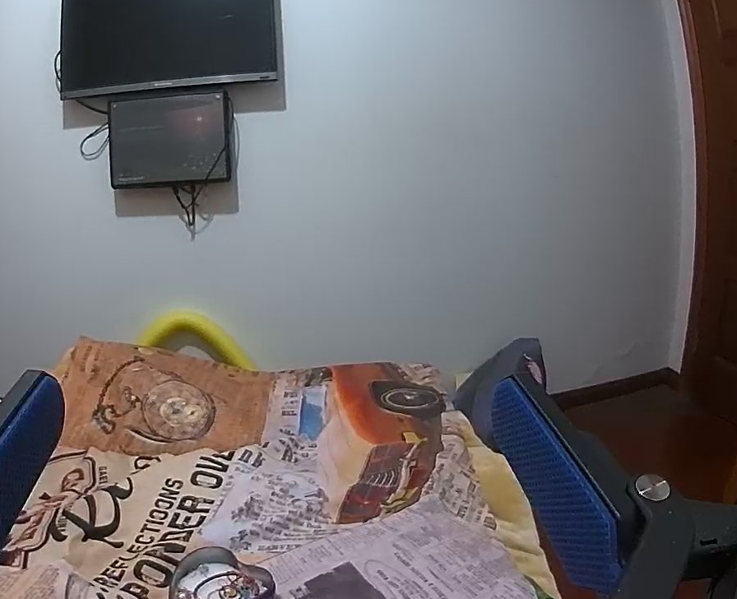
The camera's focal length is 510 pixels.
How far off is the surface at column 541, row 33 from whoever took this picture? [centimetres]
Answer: 163 cm
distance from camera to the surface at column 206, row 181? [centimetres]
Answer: 148 cm
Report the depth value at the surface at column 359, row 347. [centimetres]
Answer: 176 cm
